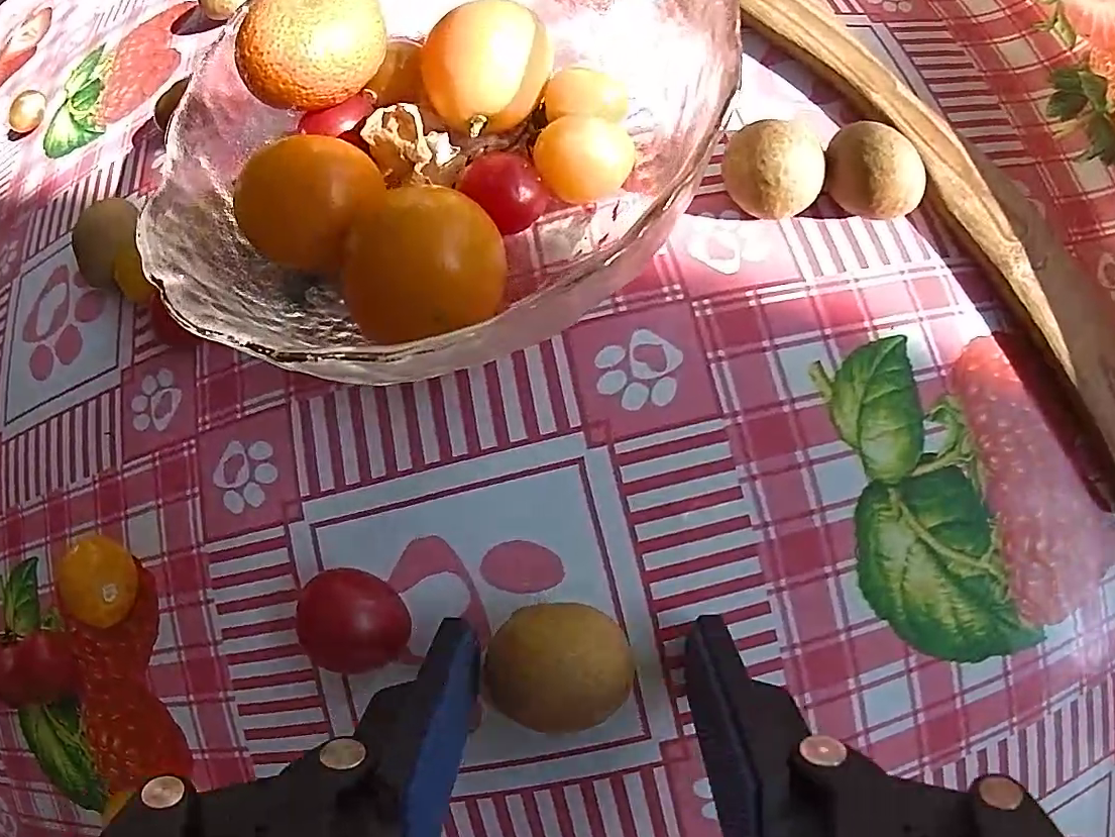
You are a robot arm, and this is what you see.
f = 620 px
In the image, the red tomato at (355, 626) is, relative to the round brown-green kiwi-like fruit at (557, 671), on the left.
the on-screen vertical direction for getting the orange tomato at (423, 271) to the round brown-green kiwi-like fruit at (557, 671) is down
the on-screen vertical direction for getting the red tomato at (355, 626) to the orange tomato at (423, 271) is up
